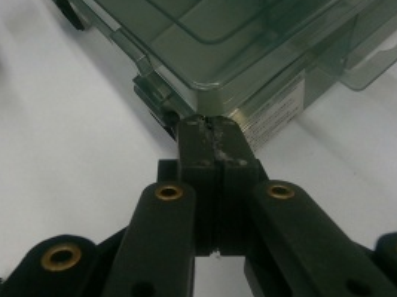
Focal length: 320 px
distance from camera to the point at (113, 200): 15.0 cm
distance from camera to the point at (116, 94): 17.9 cm
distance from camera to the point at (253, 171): 8.1 cm
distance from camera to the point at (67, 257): 6.0 cm
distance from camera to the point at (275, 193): 7.8 cm
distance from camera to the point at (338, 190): 12.7 cm
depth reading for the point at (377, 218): 12.0 cm
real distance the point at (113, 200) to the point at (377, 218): 10.9 cm
